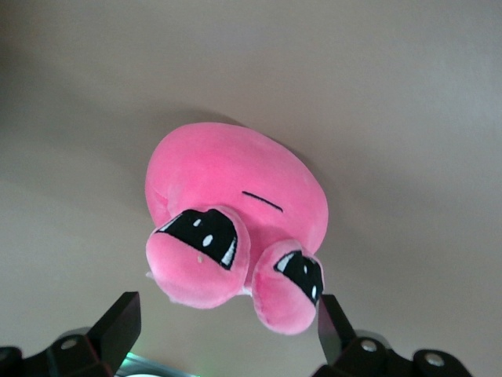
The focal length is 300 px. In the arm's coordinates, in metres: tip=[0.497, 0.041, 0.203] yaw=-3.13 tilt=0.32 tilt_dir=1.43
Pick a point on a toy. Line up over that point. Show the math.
Toy: pixel (235, 228)
Spot straight below the gripper: (234, 290)
Offset right in the image ≈ -0.001 m
Offset up in the image ≈ 0.023 m
Image right, in the arm's axes = (cos(yaw), sin(yaw)) = (cos(-3.13), sin(-3.13)) = (-1.000, -0.012)
Image up, in the arm's axes = (-sin(yaw), cos(yaw)) = (0.012, -1.000)
Move = offset right × image right + offset up × image up = -0.001 × (-1.000, -0.012) + 0.023 × (0.012, -1.000) = (0.001, -0.023) m
Target = tip + move = (0.497, 0.041) + (0.001, -0.023) = (0.498, 0.018) m
Length of the move = √(0.001² + (-0.023)²) = 0.023 m
Already lined up (within 0.02 m)? 0.023 ≥ 0.02, so no
